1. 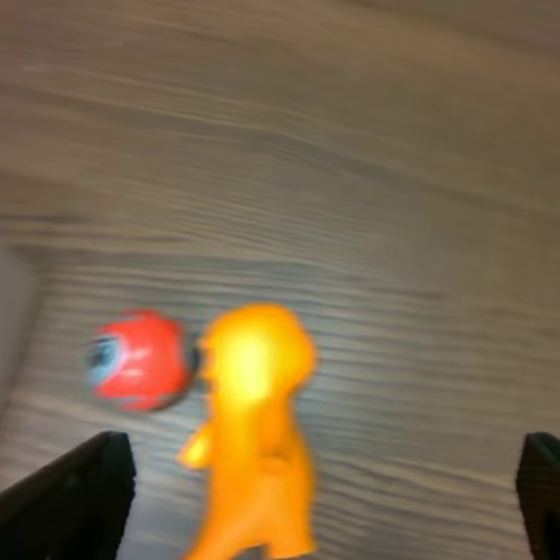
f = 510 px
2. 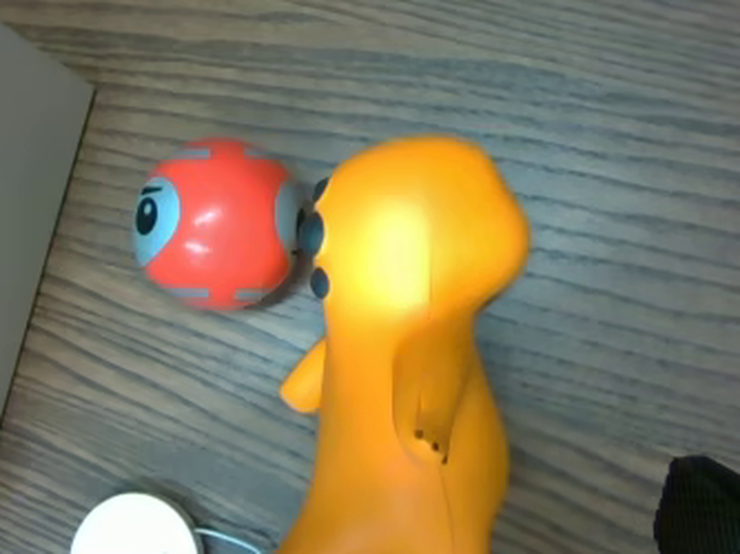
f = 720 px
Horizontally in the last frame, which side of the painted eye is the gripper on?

Right.

